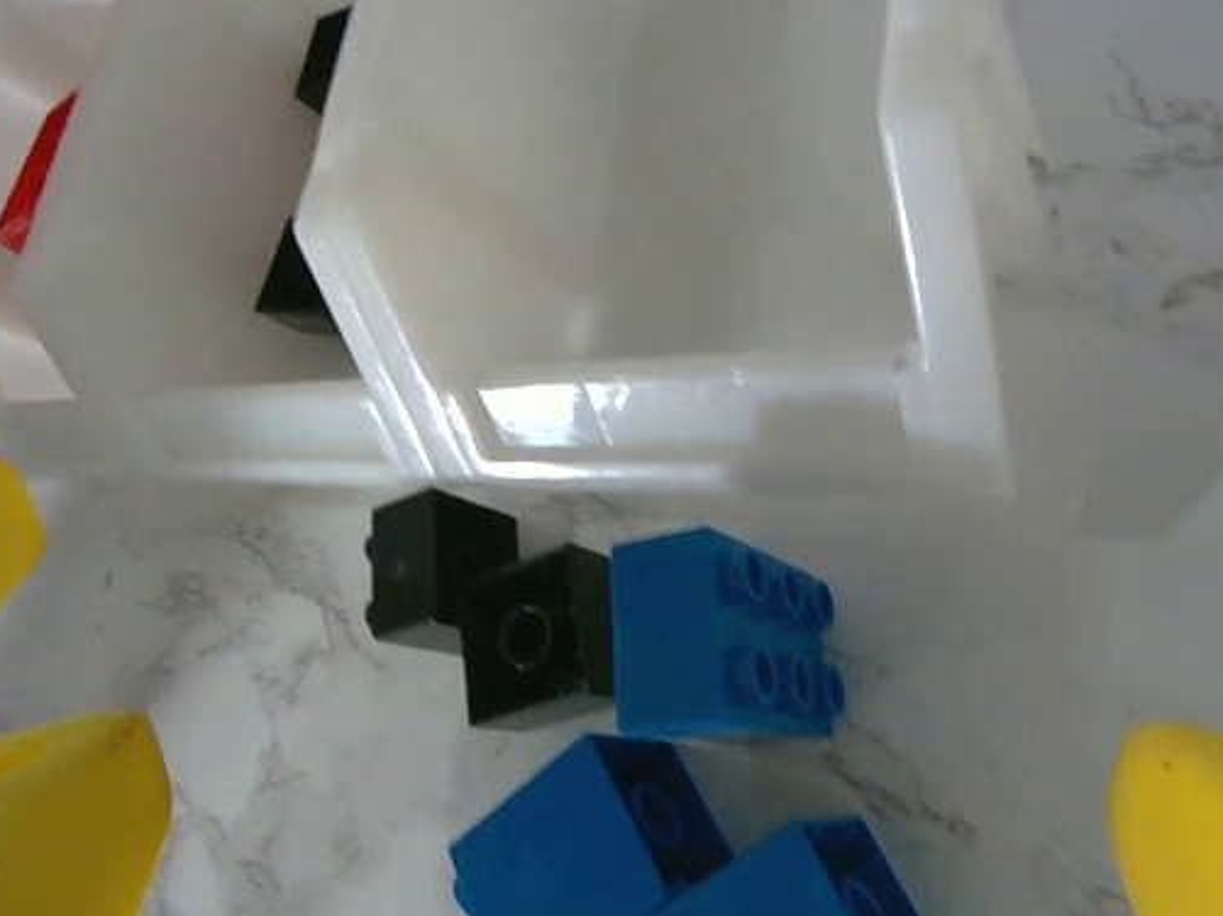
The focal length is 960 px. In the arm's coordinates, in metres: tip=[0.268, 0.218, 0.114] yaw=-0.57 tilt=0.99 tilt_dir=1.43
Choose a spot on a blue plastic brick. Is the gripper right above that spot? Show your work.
Blue plastic brick: pixel (721, 624)
Going straight down, the gripper lands at: (939, 802)
Gap right in the picture ~ -0.018 m
Gap up in the picture ~ 0.025 m
Picture right, in the arm's axes = (cos(yaw), sin(yaw)) = (cos(-0.57), sin(-0.57)) = (0.842, -0.540)
Picture up, in the arm's axes = (-sin(yaw), cos(yaw)) = (0.540, 0.842)
Move = gap right * picture right + gap up * picture up = -0.018 * (0.842, -0.540) + 0.025 * (0.540, 0.842) = (-0.002, 0.031) m
New position = tip + move = (0.268, 0.218) + (-0.002, 0.031) = (0.266, 0.249) m
Length of the move = sqrt((-0.002)**2 + 0.031**2) = 0.031 m
Lined up (within 0.02 m)? 0.031 >= 0.02, so no
